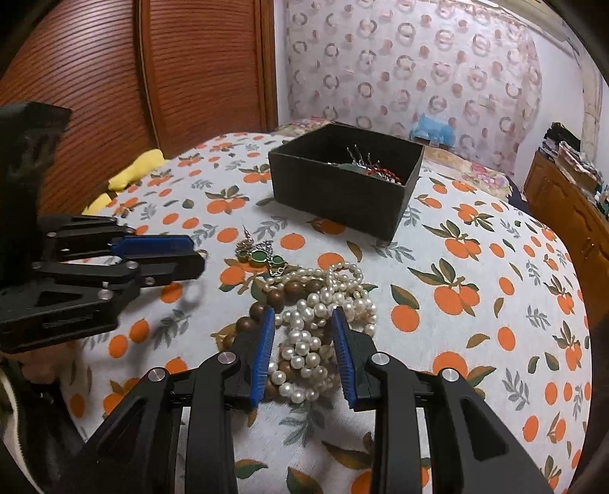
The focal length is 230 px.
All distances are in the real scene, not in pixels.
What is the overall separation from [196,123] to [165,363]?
1.06 meters

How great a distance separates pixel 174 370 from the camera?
121mm

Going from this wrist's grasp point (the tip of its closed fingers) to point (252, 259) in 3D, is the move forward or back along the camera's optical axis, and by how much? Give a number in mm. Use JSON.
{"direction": "forward", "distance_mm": 50}

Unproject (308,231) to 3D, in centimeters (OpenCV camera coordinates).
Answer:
(0.5, -2.2, 20.8)

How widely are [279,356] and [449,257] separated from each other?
6.46 inches

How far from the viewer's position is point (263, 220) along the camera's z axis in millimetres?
221

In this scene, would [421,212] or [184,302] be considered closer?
[184,302]

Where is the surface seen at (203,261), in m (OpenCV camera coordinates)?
(-0.062, 0.003, 0.136)

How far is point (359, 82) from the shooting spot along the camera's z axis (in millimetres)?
1568

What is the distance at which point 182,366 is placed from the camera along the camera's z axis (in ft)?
0.41

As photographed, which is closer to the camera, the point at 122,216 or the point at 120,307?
the point at 120,307

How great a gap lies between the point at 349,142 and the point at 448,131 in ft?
6.10

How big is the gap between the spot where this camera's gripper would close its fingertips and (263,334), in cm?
3.8

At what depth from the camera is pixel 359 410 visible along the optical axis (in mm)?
66

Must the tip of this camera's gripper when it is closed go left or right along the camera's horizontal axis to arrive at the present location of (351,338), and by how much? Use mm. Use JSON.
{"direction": "right", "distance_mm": 19}

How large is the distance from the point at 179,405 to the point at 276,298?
0.10 m

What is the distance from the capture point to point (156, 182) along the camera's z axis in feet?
1.00

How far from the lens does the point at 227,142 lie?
39.6 centimetres

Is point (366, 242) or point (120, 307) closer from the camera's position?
point (120, 307)

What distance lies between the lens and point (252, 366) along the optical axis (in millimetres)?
77

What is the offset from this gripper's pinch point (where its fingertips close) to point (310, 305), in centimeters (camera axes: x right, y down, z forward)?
(0.3, -0.8, 0.4)

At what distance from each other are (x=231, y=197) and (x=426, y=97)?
2015mm

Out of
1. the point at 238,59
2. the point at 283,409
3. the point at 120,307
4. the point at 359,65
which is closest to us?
the point at 120,307

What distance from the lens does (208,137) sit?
943 mm

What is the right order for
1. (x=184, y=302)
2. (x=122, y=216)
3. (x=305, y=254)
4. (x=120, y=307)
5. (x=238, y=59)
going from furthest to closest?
(x=238, y=59) → (x=122, y=216) → (x=305, y=254) → (x=184, y=302) → (x=120, y=307)

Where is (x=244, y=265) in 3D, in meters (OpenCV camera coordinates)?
(-0.046, 0.007, 0.183)

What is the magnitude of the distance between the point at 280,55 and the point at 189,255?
2.43m
